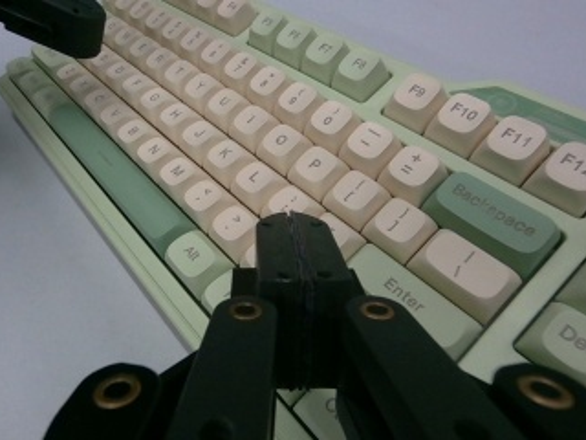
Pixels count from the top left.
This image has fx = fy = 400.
To fit around the green Backspace key, the fingers should spread 0.7 inches.
The green Backspace key appears at a camera distance of 4.7 inches.
